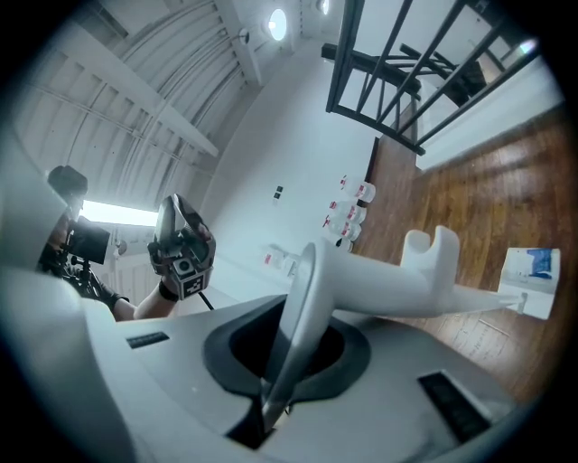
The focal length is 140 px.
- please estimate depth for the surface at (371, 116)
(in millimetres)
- The surface at (371, 116) sits about 2010 mm away.
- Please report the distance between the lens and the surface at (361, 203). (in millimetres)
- 2046 mm or so.
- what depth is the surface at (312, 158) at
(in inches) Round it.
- It's roughly 84 in from the lens.
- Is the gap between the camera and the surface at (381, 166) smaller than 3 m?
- yep
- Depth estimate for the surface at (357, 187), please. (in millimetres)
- 1794 mm from the camera.
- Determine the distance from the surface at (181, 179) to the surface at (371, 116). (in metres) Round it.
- The distance is about 3.80 m.
